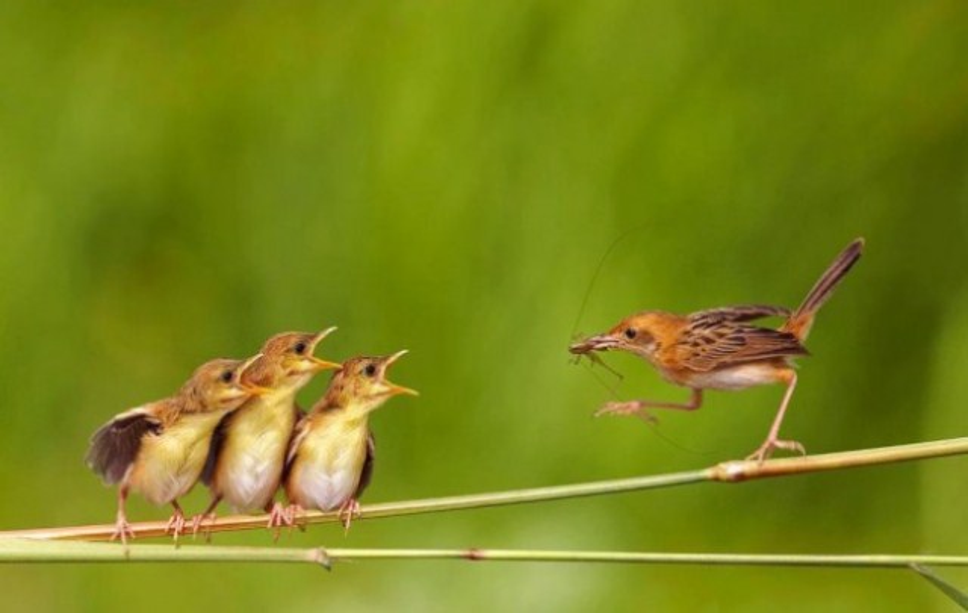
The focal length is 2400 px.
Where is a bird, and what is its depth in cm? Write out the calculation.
Position in the image: (723, 350)
Opposite edges: (569, 350), (859, 256)
Size in pixels = sqrt((859 - 569)**2 + (350 - 256)**2) = 305 px
Physical size ~ 9.7 cm
Distance from the camera = focal length * physical size / size in pixels = 2400 * 9.7 / 305 = 76.3 cm
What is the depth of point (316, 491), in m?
0.807
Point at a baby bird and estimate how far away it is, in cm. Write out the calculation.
Position in the image: (262, 429)
Opposite edges: (197, 530), (300, 333)
Size in pixels = sqrt((300 - 197)**2 + (530 - 333)**2) = 222 px
Physical size ~ 7.2 cm
Distance from the camera = focal length * physical size / size in pixels = 2400 * 7.2 / 222 = 77.8 cm
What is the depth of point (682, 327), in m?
0.766
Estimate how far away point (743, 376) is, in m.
0.766
